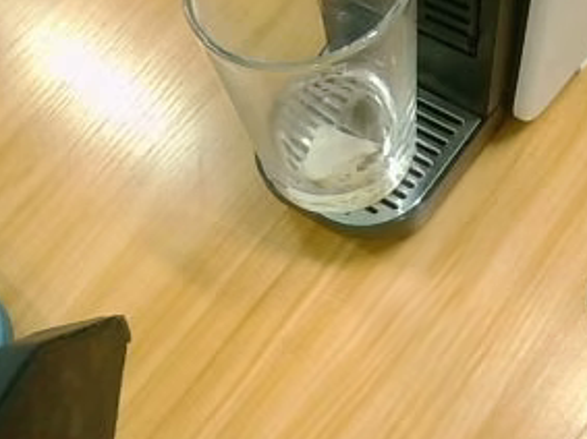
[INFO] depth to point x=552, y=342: 23.7 cm
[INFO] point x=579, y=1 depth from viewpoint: 25.0 cm
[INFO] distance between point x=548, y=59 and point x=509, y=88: 1.9 cm
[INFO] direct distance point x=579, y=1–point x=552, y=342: 13.2 cm
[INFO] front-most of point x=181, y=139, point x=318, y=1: point x=318, y=1
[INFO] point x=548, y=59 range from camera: 25.9 cm
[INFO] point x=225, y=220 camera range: 30.2 cm
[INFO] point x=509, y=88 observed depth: 27.0 cm
